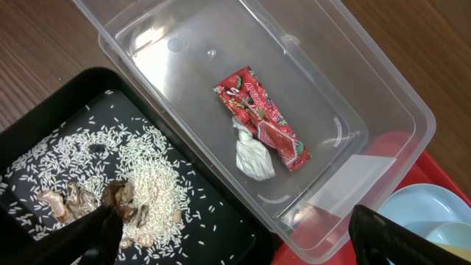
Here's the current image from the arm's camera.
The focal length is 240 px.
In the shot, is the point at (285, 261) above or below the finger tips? Below
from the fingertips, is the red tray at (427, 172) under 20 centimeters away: No
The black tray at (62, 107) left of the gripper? Yes
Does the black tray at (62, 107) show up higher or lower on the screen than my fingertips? Higher
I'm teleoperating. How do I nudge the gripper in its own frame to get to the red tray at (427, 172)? Right 26.7 centimeters / down 12.2 centimeters / forward 20.1 centimeters
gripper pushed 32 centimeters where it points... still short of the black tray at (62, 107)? No
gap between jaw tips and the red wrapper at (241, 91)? Roughly 20.2 centimeters
